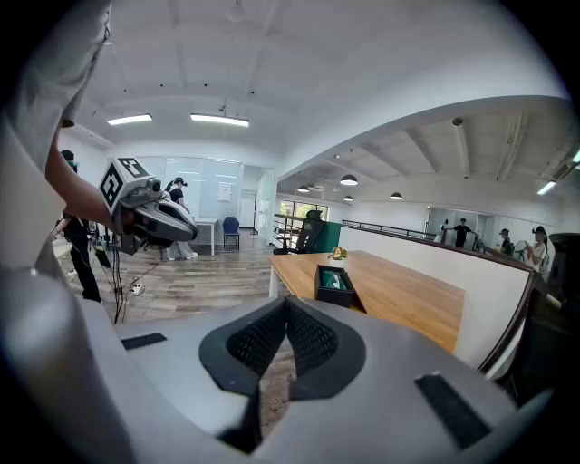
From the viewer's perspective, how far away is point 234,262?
261.3 centimetres

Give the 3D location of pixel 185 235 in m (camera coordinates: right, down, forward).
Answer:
(-0.171, 0.010, 0.188)

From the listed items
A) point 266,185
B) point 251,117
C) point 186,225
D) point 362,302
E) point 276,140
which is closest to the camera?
point 186,225

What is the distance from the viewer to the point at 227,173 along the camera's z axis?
3.478 metres

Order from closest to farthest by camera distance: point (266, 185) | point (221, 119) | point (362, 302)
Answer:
point (362, 302), point (221, 119), point (266, 185)

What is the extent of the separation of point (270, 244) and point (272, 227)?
0.530 meters

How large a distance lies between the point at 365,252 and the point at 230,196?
11.812 ft

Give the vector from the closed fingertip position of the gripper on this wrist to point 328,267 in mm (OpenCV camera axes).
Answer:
(182, 131, 520)

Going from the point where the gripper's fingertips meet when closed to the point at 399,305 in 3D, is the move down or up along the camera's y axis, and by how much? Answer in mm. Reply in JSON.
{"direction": "down", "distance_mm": 279}

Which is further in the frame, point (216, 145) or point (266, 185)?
point (266, 185)

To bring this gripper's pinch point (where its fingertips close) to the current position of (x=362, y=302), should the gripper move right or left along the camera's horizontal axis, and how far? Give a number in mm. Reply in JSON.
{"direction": "right", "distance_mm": 305}

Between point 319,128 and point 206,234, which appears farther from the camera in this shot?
point 206,234

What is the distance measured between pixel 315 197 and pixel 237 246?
14.669 ft

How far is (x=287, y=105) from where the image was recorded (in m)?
2.539

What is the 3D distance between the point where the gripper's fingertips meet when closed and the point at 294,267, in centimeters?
72.4

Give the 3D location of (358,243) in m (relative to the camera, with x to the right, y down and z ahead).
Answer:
(0.747, 0.159, 1.442)

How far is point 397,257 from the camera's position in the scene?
1017mm

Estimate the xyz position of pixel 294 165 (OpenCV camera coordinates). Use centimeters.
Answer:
(7.6, -154.6, 312.9)

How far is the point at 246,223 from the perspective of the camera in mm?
5457

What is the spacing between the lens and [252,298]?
1579 mm

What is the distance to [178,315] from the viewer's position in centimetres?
101.5

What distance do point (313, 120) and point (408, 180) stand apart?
4.919 m

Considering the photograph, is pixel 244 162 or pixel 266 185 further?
pixel 266 185

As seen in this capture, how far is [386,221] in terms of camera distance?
5553 mm

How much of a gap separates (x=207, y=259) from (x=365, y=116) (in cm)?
355.7

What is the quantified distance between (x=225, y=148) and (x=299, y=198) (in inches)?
143.34

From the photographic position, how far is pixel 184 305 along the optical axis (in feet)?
3.855
